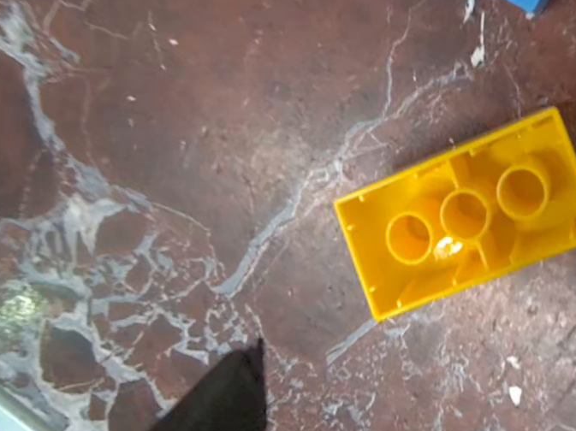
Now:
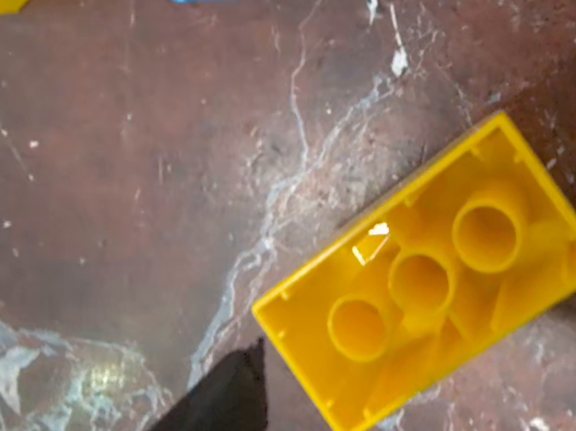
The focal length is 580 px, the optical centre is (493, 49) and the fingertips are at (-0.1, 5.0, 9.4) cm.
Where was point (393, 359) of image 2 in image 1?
[426, 269]
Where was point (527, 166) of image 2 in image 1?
[565, 150]
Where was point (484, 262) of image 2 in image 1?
[515, 212]
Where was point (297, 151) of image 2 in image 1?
[381, 102]
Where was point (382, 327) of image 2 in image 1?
[426, 242]
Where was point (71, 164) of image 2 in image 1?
[199, 65]
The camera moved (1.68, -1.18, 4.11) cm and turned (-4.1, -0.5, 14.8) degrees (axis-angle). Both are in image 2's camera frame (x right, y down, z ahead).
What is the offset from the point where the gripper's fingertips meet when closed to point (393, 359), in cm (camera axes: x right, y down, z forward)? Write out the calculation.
Same point in image 1: (426, 269)
Lens distortion: small
Corrected for the turn = (426, 269) rotated by (4.1, 0.5, -14.8) degrees = (484, 232)
Disparity in y = 232 - 359 = -127 px
Pixels from centre = 232 - 49 = 183 px
Depth = (focal length * move down - pixels from centre * move ahead) / disparity = (580 * (-1.18) - 183 * 4.11) / (-127) = (-684.4 - 752.13) / (-127) = -1436.53 / (-127) = 11.3 cm
Right of the camera ~ -1.9 cm
Down from the camera ~ 5.7 cm
From the fingertips = (right, down, depth) - fingertips = (-1.9, 5.7, 11.3) - (-0.1, 5.0, 9.4) = (-1.8, 0.7, 1.9) cm
If I closed now, would that point be between the fingertips? maybe
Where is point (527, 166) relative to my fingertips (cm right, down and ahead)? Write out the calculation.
Same point in image 1: (565, 150)
Lens distortion: small
Corrected for the turn = (565, 150) rotated by (4.1, 0.5, -14.8) degrees = (587, 86)
Disparity in y = 86 - 166 = -80 px
Pixels from centre = 86 - 49 = 37 px
Depth = (focal length * move down - pixels from centre * move ahead) / disparity = (580 * (-1.18) - 37 * 4.11) / (-80) = (-684.4 - 152.07) / (-80) = -836.47 / (-80) = 10.5 cm
Right of the camera = (x - centre x) * depth / focal length = (527 - 493) * 10.5 / 580 = 0.6 cm
Down from the camera = (y - centre y) * depth / focal length = (166 - 49) * 10.5 / 580 = 2.1 cm
From the fingertips = (right, down, depth) - fingertips = (0.6, 2.1, 10.5) - (-0.1, 5.0, 9.4) = (0.7, -2.9, 1.1) cm
If I closed now, would that point be between the fingertips? no
